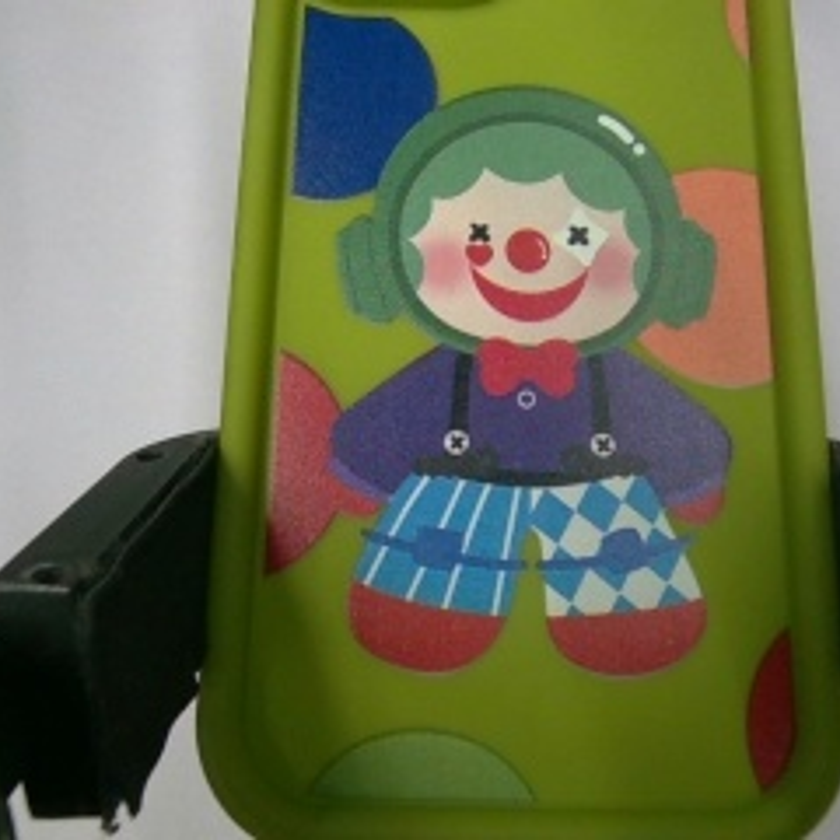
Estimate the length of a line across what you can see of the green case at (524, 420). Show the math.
True span ≈ 6.5 cm
Edges: (222, 420), (820, 420)
Apparent span = 820 − 222 = 598 px
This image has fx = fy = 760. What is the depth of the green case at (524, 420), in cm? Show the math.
Distance = focal length × true span / apparent span = 760 × 6.5 / 598 = 8.3 cm
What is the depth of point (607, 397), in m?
0.08
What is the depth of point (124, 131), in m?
0.17
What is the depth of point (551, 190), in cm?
8.9
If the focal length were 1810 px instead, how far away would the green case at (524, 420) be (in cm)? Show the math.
Distance = focal length × true span / apparent span = 1810 × 6.5 / 598 = 19.7 cm
